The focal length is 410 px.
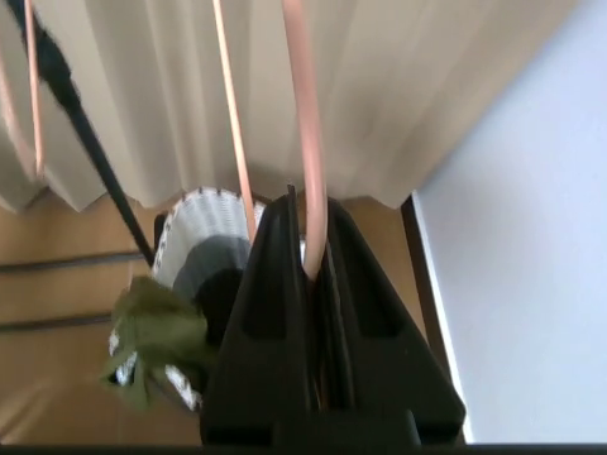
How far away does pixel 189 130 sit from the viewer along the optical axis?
95.1 cm

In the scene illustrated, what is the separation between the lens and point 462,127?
0.960 meters

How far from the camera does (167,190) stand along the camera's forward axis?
114.4cm

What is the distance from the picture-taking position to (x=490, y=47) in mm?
762

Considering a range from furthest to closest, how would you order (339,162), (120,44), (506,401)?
1. (339,162)
2. (506,401)
3. (120,44)

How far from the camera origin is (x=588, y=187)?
2.250 feet

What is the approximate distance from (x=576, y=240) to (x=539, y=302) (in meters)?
0.143

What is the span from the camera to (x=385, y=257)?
1245mm

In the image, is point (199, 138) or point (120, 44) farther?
point (199, 138)

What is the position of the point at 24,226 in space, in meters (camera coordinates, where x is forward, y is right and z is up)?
(1.023, -0.732, 0.002)

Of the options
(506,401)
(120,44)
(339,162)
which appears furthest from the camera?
(339,162)

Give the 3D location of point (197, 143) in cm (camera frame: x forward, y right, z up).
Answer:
(99.3, -26.0, 20.6)

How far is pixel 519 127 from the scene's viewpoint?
32.61 inches

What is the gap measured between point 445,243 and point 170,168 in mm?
744

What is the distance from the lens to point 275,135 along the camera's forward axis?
3.325 feet

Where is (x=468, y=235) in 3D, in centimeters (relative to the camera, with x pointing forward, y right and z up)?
(99.9, 38.4, -1.9)

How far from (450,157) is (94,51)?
0.827 meters

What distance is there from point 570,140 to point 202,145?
0.754 meters

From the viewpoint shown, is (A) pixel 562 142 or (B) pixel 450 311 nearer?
(A) pixel 562 142

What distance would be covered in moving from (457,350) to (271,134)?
2.293ft

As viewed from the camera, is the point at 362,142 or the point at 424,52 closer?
the point at 424,52

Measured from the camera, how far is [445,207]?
108.6 cm

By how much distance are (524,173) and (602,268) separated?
0.230 m
